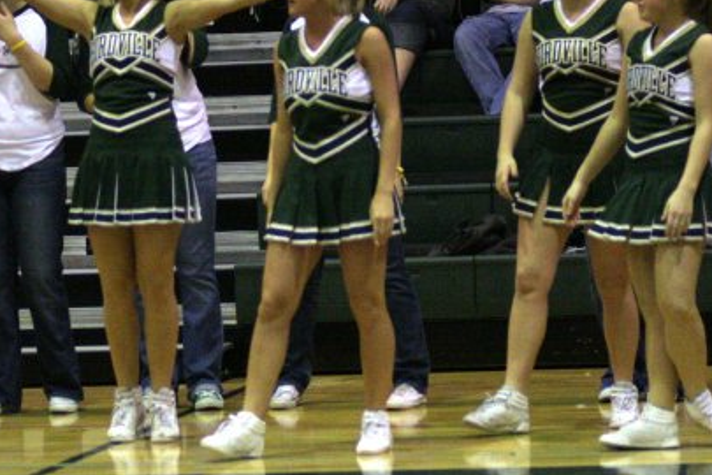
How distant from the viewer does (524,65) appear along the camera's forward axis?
12.3 meters

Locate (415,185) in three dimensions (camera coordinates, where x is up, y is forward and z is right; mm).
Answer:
(213, 17082, 246)

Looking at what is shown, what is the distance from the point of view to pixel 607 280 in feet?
40.0

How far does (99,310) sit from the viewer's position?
16650mm

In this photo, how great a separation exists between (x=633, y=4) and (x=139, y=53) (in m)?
1.43

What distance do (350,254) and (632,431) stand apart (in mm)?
907

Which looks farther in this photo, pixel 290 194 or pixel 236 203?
pixel 236 203

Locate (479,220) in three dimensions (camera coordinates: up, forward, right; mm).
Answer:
(66, 16400, 485)

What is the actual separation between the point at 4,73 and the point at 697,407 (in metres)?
3.29

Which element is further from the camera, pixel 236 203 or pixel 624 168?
pixel 236 203

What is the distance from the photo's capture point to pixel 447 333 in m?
16.1

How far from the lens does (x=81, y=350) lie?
15.9 metres

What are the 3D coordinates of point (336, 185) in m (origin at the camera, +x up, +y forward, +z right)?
(0.14, 11.36, -0.05)

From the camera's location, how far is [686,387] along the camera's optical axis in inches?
452

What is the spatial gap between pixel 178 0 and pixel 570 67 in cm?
117

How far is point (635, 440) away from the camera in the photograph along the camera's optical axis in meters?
11.3

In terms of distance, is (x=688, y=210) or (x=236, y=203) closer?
(x=688, y=210)

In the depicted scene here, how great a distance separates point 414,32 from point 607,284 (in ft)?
17.7

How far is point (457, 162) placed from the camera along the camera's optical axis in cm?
1740

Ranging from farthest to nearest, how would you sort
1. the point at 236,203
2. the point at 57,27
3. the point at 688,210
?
1. the point at 236,203
2. the point at 57,27
3. the point at 688,210

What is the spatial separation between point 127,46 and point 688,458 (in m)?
2.12

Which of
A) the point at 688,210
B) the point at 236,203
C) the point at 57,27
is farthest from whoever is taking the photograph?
the point at 236,203

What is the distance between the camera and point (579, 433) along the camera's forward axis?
12.1 m
